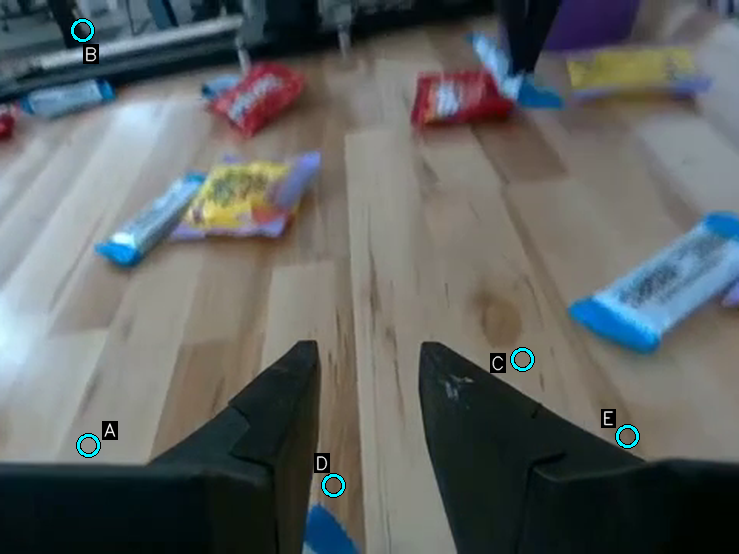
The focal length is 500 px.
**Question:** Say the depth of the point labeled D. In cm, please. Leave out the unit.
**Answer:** 18.1

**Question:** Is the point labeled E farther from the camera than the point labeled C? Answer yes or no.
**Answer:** No.

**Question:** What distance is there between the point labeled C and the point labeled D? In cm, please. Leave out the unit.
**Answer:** 9.2

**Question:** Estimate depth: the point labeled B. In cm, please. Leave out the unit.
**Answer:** 391.8

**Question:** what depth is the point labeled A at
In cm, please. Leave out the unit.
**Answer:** 20.5

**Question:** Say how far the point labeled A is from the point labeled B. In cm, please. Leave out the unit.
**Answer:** 483.0

